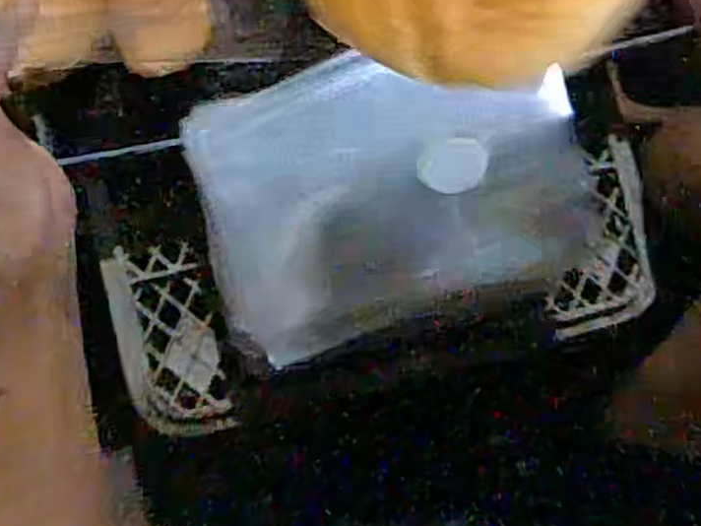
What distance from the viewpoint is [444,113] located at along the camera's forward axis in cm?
49.4

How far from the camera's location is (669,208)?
0.576 metres

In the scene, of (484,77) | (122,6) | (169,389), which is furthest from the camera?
(169,389)

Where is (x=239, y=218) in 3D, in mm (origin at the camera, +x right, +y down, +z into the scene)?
(-69, -30, 496)

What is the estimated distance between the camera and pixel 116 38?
48.5 cm

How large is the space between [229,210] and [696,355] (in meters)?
0.352

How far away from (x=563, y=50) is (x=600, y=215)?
0.309 meters

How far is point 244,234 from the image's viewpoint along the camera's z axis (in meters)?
0.499

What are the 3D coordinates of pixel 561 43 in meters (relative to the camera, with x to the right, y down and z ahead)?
(0.083, -0.087, 0.297)

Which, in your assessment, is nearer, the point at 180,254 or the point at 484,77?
the point at 484,77

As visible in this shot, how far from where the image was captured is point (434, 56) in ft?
1.004

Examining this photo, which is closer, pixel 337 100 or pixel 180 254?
pixel 337 100

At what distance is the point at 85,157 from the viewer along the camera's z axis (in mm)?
498

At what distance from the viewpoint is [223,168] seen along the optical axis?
0.487m

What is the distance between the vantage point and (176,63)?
19.87 inches

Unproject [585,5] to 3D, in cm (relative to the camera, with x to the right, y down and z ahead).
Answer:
(9.1, -10.0, 29.0)

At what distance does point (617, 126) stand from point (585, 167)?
4.0cm

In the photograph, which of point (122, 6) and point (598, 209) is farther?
point (598, 209)

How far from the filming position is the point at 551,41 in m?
0.297

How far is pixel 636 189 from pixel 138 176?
1.218ft

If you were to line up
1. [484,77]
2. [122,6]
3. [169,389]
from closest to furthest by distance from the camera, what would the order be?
[484,77] → [122,6] → [169,389]

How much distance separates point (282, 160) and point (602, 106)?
25.8 centimetres

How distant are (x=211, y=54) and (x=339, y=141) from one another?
10.5cm
